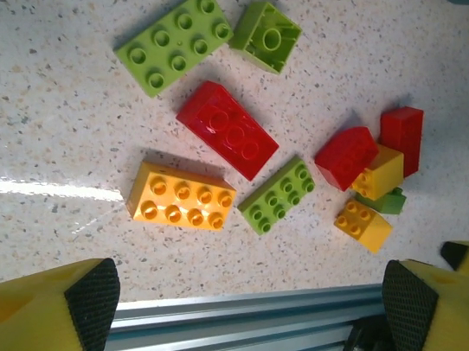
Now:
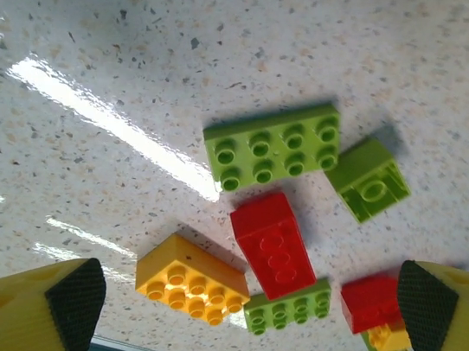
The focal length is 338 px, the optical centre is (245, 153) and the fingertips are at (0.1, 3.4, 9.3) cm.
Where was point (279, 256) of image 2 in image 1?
[233, 131]
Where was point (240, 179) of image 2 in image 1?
[163, 74]
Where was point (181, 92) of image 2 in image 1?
[77, 23]
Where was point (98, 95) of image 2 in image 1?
[11, 51]
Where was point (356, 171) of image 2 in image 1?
[248, 28]
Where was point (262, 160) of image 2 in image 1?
[171, 51]
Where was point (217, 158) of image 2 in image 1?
[132, 60]
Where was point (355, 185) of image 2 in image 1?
[252, 37]
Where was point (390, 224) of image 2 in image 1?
[316, 81]
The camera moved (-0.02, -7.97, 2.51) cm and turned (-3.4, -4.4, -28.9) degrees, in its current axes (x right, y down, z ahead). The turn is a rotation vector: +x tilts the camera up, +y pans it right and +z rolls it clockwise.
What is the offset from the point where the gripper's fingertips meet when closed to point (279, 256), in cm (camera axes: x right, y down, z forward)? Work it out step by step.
Same point in image 1: (233, 131)
Lens distortion: small
With the camera's turn undone = (233, 131) rotated by (3.4, 4.4, 28.9) degrees = (275, 115)
Shift in y = 115 - 256 = -141 px
Pixels from centre = 115 - 153 = -38 px
Depth = (focal length × move down - pixels from centre × move ahead) / shift = (338 × (-7.97) - (-38) × 2.51) / (-141) = (-2693.86 - (-95.38)) / (-141) = -2598.48 / (-141) = 18.4 cm
Right of the camera = (x - centre x) × depth / focal length = (279 - 245) × 18.4 / 338 = 1.9 cm
Down from the camera = (y - centre y) × depth / focal length = (256 - 153) × 18.4 / 338 = 5.6 cm
Offset = (right, down, depth) - fingertips = (1.9, 5.6, 18.4) - (0.1, 3.4, 9.3) = (1.8, 2.2, 9.1) cm
If I closed now, would that point be between the fingertips? no
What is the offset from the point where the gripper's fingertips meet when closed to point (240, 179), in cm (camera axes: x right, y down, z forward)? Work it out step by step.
Same point in image 1: (163, 74)
Lens distortion: small
With the camera's turn undone = (163, 74) rotated by (3.4, 4.4, 28.9) degrees = (241, 30)
Shift in y = 30 - 179 = -149 px
Pixels from centre = 30 - 153 = -123 px
Depth = (focal length × move down - pixels from centre × move ahead) / shift = (338 × (-7.97) - (-123) × 2.51) / (-149) = (-2693.86 - (-308.73)) / (-149) = -2385.13 / (-149) = 16.0 cm
Right of the camera = (x - centre x) × depth / focal length = (240 - 245) × 16.0 / 338 = -0.2 cm
Down from the camera = (y - centre y) × depth / focal length = (179 - 153) × 16.0 / 338 = 1.2 cm
Offset = (right, down, depth) - fingertips = (-0.2, 1.2, 16.0) - (0.1, 3.4, 9.3) = (-0.3, -2.2, 6.7) cm
If I closed now, would that point be between the fingertips? no
